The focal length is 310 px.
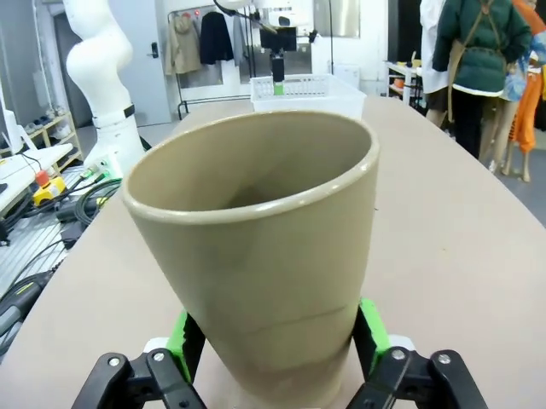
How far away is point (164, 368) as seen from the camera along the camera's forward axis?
0.313 feet

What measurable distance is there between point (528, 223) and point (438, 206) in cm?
13.2

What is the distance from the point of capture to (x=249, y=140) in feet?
0.449

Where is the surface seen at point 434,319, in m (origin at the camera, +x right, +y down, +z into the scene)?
(0.128, 0.083, 0.215)

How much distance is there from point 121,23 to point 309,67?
2.445m

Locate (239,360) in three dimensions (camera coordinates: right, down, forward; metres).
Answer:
(-0.015, 0.060, 0.119)

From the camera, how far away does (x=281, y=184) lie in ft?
0.480

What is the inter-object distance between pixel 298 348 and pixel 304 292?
3.3cm

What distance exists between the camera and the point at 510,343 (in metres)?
0.180

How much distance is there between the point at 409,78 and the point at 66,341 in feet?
9.486

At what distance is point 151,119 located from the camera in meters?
3.663

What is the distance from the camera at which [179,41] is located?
3193 mm

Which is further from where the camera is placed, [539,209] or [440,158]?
[539,209]

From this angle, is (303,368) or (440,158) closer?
(303,368)

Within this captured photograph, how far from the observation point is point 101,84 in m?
0.594

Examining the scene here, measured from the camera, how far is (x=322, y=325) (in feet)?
0.341

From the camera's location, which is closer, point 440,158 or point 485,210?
point 485,210
